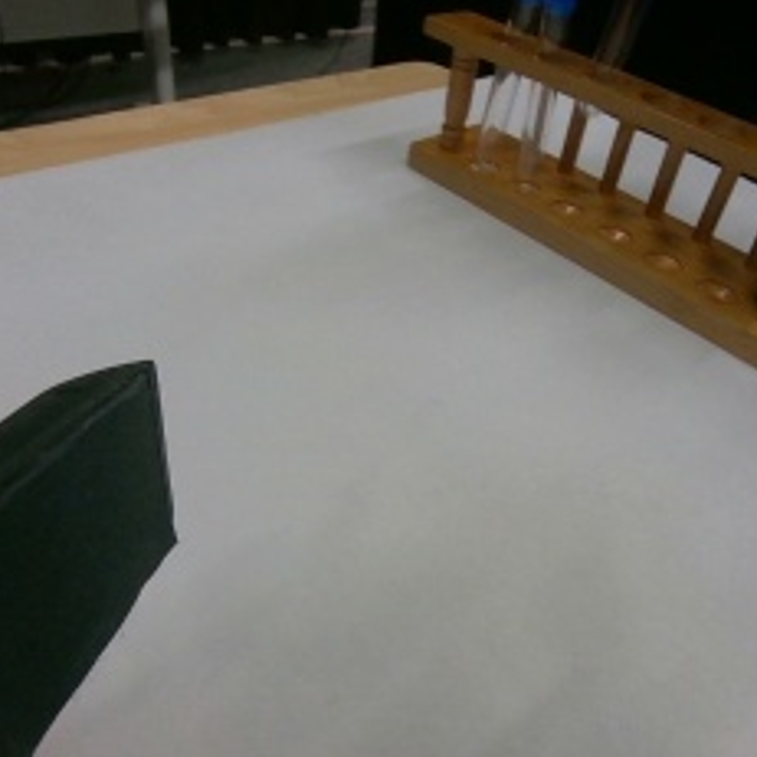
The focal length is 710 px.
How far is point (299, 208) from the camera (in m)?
0.370
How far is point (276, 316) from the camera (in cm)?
30.0
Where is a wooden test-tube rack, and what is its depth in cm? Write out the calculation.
Position in the image: (752, 306)
Opposite edges: (597, 272), (670, 93)
Size in pixels = sqrt((670 - 597)^2 + (272 - 93)^2) = 193 px
Real size ≈ 8.8 cm
Depth = focal length * real size / size in pixels = 710 * 8.8 / 193 = 32.4 cm
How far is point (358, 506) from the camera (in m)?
0.231
